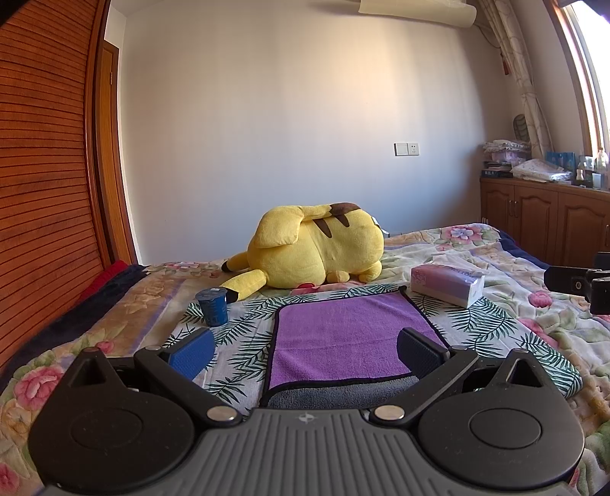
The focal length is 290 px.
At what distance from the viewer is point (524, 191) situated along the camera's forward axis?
4.061 ft

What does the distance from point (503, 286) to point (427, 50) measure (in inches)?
69.43

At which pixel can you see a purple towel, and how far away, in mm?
(343,336), 467 mm

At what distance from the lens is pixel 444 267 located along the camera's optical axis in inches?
22.13

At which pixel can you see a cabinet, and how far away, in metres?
[545,218], 1.097 metres

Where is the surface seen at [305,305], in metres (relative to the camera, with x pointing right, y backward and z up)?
(-0.007, -0.597, -0.087)

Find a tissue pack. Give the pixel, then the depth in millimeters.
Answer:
(446, 284), 532 millimeters

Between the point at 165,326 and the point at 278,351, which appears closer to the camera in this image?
the point at 278,351

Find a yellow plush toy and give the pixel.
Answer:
(317, 248)

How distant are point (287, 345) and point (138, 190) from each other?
1.729 m

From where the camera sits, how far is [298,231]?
0.733 meters

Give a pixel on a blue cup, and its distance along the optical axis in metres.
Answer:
[214,305], 0.532 metres

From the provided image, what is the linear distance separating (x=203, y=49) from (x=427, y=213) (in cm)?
186.0

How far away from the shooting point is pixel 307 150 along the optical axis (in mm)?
1614

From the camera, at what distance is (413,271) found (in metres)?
0.602

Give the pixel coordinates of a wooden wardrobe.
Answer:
(46,191)

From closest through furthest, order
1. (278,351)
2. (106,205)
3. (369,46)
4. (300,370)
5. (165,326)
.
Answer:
(300,370)
(278,351)
(165,326)
(106,205)
(369,46)

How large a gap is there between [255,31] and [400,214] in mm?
1566

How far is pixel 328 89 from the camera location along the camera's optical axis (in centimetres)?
150.6

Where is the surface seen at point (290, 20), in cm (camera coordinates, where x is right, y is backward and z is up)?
(-11.6, -134.2, 159.4)

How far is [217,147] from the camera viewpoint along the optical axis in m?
1.579

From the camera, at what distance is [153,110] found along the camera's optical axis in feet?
4.817

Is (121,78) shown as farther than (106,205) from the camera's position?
Yes
